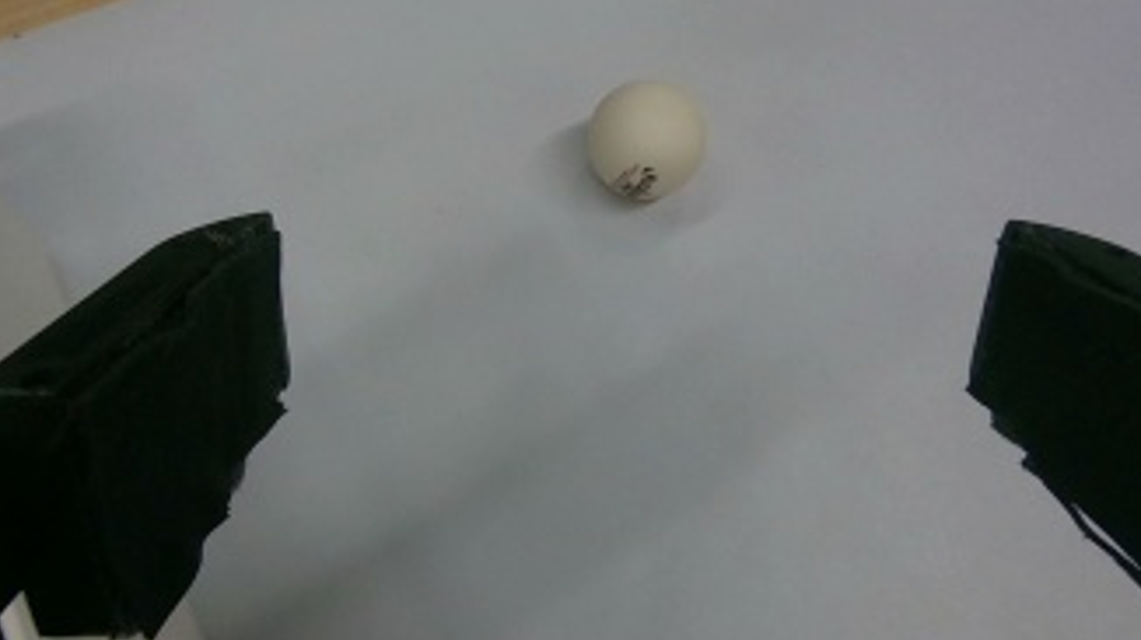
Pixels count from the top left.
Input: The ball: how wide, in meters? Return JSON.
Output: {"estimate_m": 0.04}
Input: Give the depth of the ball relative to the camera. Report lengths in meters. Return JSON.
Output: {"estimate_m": 0.25}
